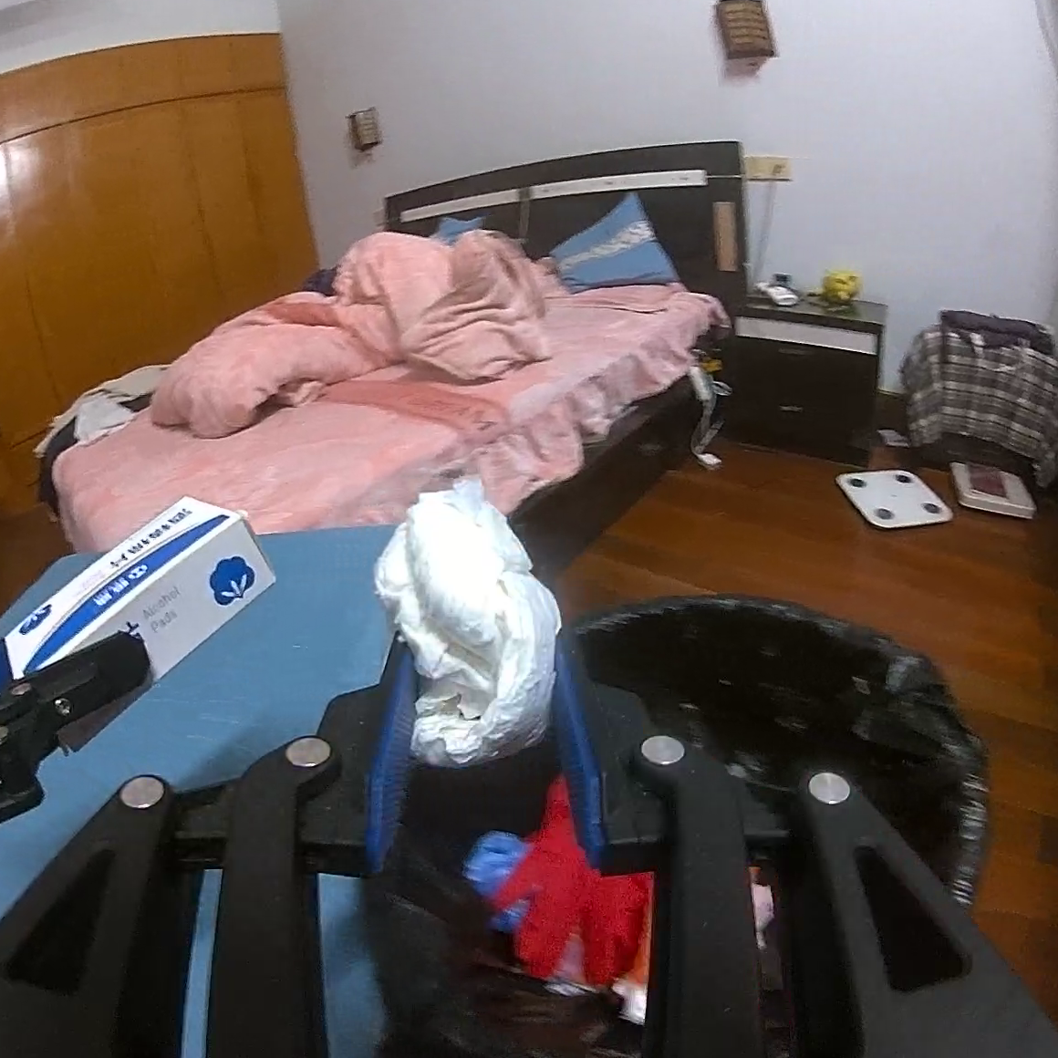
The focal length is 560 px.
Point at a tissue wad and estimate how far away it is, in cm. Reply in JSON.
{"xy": [474, 638], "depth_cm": 10.2}
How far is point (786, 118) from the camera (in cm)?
139.3
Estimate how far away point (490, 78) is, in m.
2.05
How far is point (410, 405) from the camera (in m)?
1.11
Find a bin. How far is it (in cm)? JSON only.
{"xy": [894, 684], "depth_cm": 25.5}
